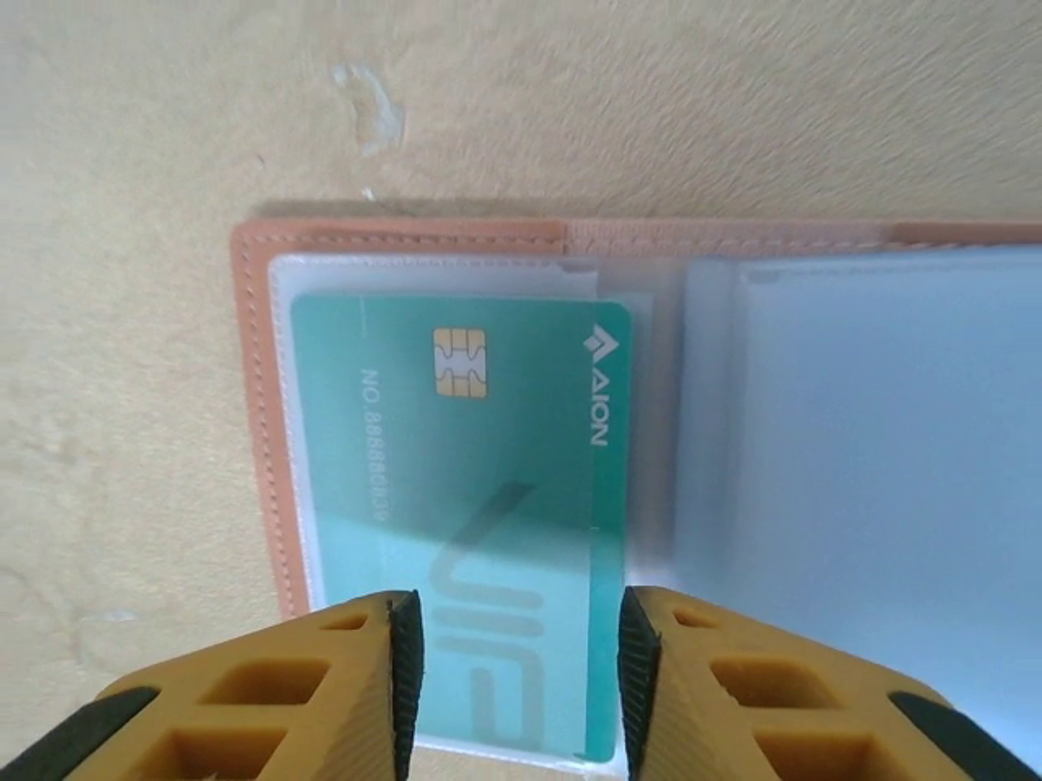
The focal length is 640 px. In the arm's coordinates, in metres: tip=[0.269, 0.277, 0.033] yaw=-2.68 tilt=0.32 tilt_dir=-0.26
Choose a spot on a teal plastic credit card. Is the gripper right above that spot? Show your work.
Teal plastic credit card: at (464, 488)
Where the gripper would land: (542, 570)
Offset right in the picture ≈ -0.013 m
Offset up in the picture ≈ 0.013 m
Picture right, in the arm's axes = (cos(yaw), sin(yaw)) = (cos(-2.68), sin(-2.68)) = (-0.895, -0.445)
Picture up, in the arm's axes = (-sin(yaw), cos(yaw)) = (0.445, -0.895)
Move = offset right × picture right + offset up × picture up = -0.013 × (-0.895, -0.445) + 0.013 × (0.445, -0.895) = (0.017, -0.006) m
Goal = tip + move = (0.269, 0.277) + (0.017, -0.006) = (0.286, 0.271) m
Distance to move = √(0.017² + (-0.006)²) = 0.018 m
Lined up (within 0.02 m)? 0.018 < 0.02, so yes
